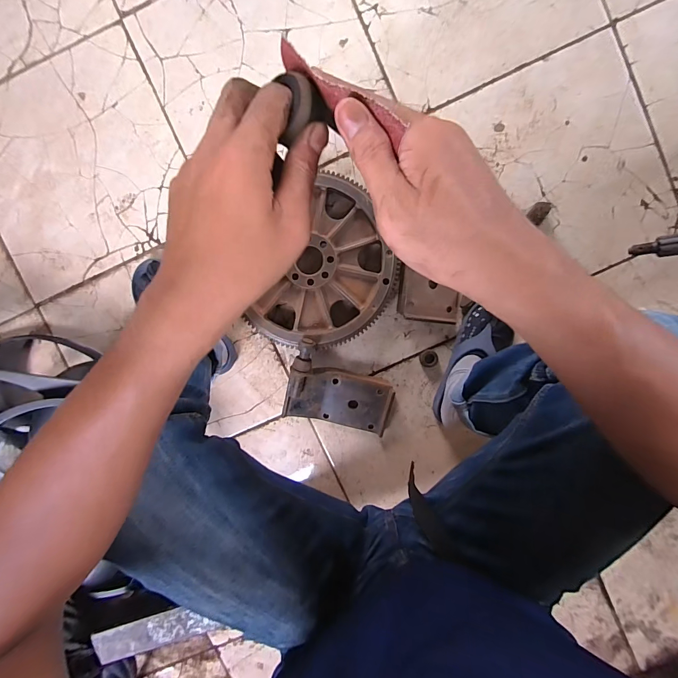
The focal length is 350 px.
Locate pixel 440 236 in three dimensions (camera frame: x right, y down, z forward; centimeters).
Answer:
(4.9, -5.0, 17.3)

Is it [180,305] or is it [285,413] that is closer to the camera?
[180,305]

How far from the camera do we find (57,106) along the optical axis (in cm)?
67.7

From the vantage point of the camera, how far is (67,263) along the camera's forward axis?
0.71 m

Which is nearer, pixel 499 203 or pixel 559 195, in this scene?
pixel 499 203

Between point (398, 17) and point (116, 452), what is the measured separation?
2.679ft

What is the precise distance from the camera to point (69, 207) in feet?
2.29

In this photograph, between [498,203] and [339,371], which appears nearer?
[498,203]

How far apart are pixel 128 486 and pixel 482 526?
338 millimetres

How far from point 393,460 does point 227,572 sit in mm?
479

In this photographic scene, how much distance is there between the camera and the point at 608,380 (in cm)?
18.7

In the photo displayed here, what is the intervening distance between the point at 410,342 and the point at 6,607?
616 mm

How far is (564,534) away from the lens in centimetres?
31.6

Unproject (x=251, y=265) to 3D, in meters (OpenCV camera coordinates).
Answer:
(-0.044, -0.037, 0.179)

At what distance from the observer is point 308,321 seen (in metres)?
0.67

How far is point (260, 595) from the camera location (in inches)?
12.15

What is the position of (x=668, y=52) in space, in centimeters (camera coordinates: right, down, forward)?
(59.2, -51.4, 63.7)

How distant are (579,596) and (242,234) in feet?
3.14

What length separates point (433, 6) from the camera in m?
0.64

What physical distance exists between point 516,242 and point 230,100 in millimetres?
164

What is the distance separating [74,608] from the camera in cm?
63.2
